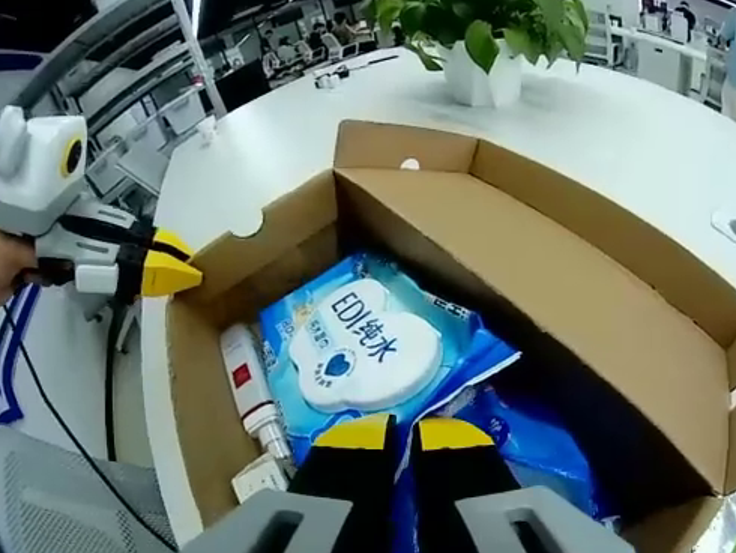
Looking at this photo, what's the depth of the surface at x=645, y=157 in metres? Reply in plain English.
Around 0.275 m.
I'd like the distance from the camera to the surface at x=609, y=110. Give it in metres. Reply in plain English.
It's 0.378 m away.
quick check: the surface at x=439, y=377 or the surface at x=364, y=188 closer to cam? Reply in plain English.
The closer one is the surface at x=439, y=377.
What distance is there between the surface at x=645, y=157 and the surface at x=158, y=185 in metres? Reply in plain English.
Estimated: 1.156 m.
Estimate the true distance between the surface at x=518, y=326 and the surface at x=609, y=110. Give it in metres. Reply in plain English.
approx 0.543 m
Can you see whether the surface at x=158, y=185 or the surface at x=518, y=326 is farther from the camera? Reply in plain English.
The surface at x=158, y=185 is farther.
